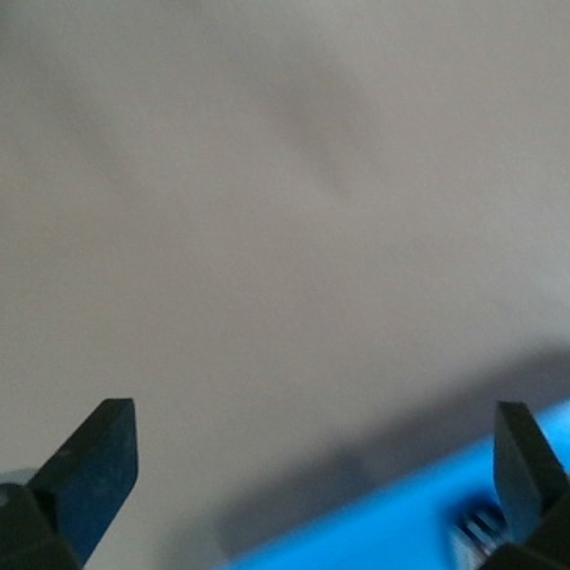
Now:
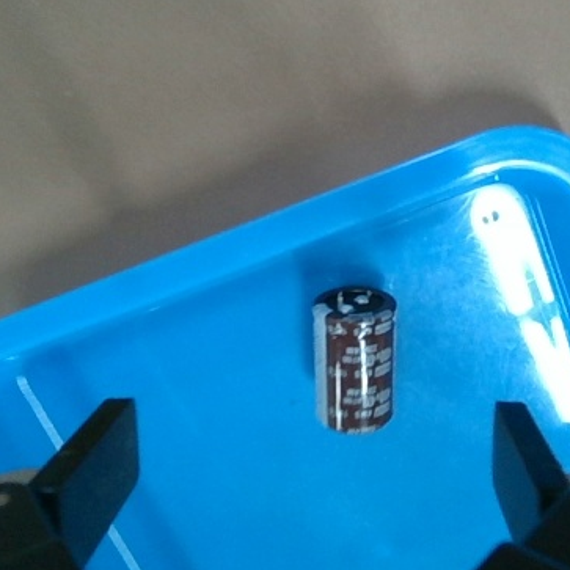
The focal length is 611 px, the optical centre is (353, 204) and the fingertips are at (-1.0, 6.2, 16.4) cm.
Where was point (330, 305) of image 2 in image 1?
[461, 526]
